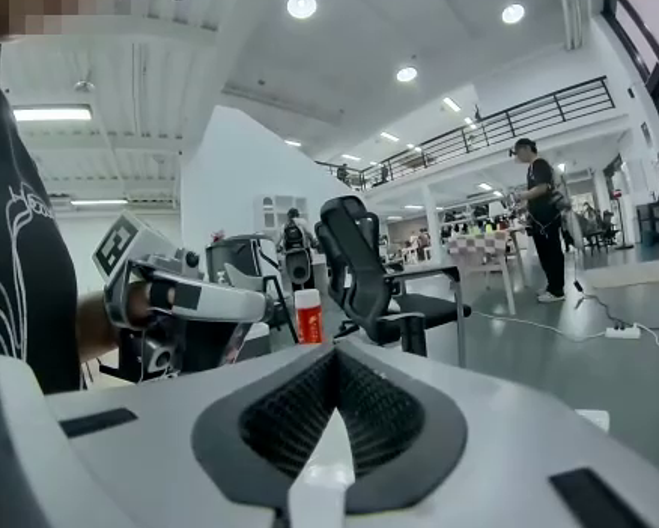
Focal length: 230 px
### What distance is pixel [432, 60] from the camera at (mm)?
About 4104 millimetres.

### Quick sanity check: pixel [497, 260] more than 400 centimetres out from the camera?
No.

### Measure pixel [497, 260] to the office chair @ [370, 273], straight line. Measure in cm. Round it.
About 153 centimetres.

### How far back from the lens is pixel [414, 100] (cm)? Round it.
About 528 centimetres.

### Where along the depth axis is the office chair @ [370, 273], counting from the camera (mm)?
About 935 millimetres.

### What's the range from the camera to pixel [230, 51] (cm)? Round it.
About 122 centimetres.

